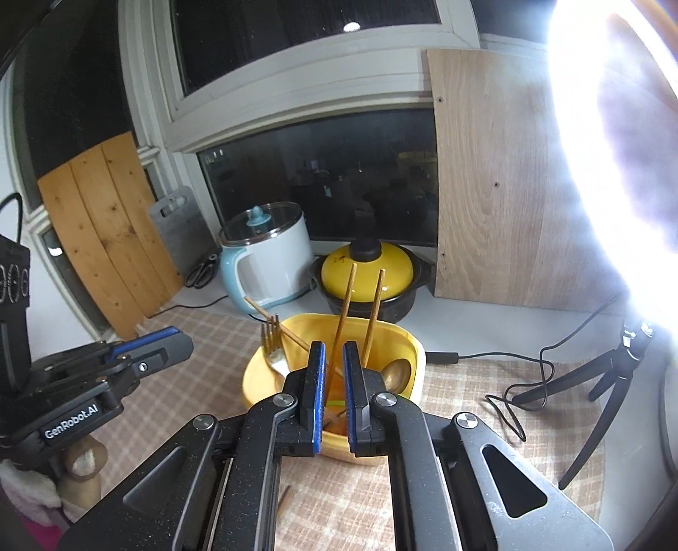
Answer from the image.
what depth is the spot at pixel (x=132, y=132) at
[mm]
455 mm
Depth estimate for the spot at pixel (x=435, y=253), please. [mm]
512 mm
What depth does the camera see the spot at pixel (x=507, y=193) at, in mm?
301 mm
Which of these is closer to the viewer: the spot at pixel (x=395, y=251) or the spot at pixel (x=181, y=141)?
The spot at pixel (x=395, y=251)
